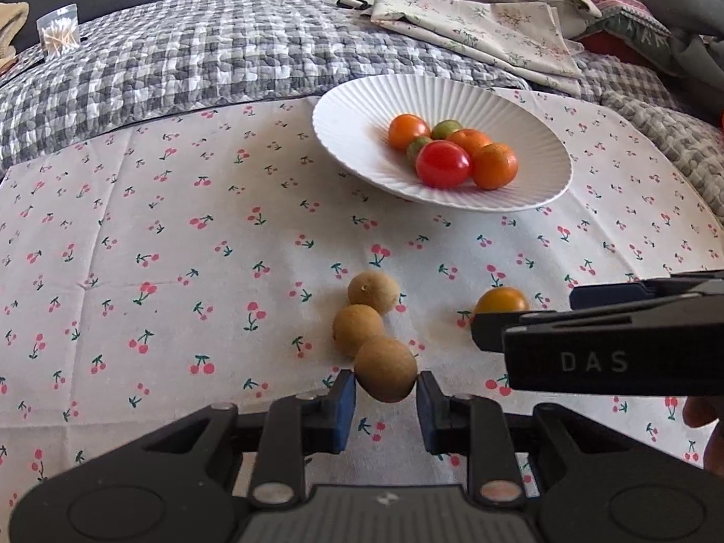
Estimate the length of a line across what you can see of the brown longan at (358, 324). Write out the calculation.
True span ~ 2.7 cm
Endpoints: (334, 343), (375, 311)
Span in pixels = sqrt((375 - 334)**2 + (343 - 311)**2) = 52 px
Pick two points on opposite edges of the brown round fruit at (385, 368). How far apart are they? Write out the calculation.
True span ~ 2.5 cm
Endpoints: (372, 397), (399, 341)
Span in pixels = sqrt((399 - 372)**2 + (397 - 341)**2) = 62 px
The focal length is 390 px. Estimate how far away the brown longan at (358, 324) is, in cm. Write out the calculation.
Distance = focal length * true span / span in pixels = 390 * 2.7 / 52 = 20.2 cm
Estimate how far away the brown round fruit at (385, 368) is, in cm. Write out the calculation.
Distance = focal length * true span / span in pixels = 390 * 2.5 / 62 = 15.7 cm
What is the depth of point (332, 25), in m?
0.406
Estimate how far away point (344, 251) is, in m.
0.249
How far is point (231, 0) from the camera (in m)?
0.532
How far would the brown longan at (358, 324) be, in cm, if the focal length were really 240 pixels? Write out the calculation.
Distance = focal length * true span / span in pixels = 240 * 2.7 / 52 = 12.5 cm
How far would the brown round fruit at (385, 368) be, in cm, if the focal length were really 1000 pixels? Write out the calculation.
Distance = focal length * true span / span in pixels = 1000 * 2.5 / 62 = 40.3 cm
